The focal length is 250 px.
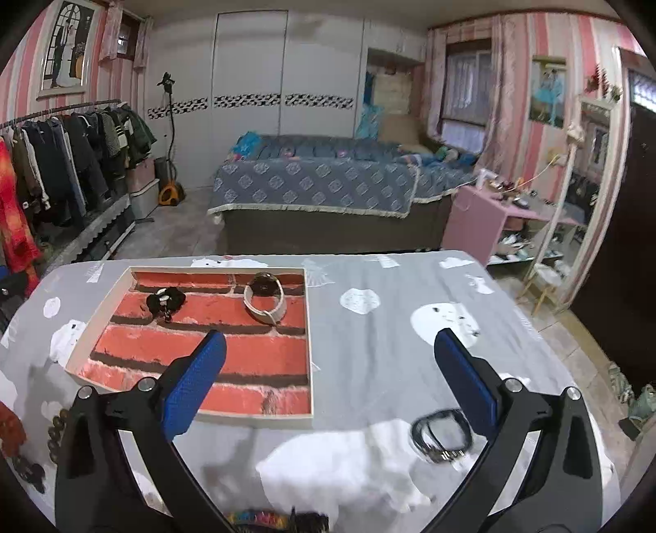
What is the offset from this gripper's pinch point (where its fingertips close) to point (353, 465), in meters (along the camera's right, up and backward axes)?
(0.023, -0.156, -0.050)

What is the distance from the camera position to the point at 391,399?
0.24 metres

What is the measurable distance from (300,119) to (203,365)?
3490mm

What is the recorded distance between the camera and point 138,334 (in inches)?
11.05

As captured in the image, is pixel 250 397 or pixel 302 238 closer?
pixel 250 397

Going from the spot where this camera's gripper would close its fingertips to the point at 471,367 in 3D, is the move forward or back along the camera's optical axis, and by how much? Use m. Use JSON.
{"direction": "back", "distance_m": 0.057}

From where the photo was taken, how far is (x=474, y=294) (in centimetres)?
39.7

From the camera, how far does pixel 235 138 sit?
2.93 metres

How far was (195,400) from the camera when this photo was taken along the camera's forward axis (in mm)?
71

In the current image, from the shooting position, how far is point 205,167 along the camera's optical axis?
9.947ft

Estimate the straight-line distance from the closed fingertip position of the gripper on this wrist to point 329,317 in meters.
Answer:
0.23

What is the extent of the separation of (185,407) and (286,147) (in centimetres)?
307.2

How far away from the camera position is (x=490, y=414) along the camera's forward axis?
53mm

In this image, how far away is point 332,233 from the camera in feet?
5.57

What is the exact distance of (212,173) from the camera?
3.10 meters

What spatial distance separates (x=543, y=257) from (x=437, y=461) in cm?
226.6

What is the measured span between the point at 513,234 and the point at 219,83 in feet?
11.87

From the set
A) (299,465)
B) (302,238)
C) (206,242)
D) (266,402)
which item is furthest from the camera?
(206,242)

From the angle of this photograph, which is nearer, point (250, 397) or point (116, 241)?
point (250, 397)

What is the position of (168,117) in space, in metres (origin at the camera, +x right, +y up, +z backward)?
(-2.140, 1.925, -2.502)

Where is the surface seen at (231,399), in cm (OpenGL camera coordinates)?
(-10.5, -15.1, -23.2)

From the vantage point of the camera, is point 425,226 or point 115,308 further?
point 425,226

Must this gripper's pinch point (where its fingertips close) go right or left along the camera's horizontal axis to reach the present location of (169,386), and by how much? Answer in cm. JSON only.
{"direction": "left", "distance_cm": 5.1}

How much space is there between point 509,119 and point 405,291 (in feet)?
7.76

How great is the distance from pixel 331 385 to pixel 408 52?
13.238 ft

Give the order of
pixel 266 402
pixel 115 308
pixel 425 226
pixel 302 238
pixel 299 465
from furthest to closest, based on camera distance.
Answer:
pixel 425 226, pixel 302 238, pixel 115 308, pixel 266 402, pixel 299 465

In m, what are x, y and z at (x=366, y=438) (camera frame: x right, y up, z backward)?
(0.039, -0.177, -0.204)
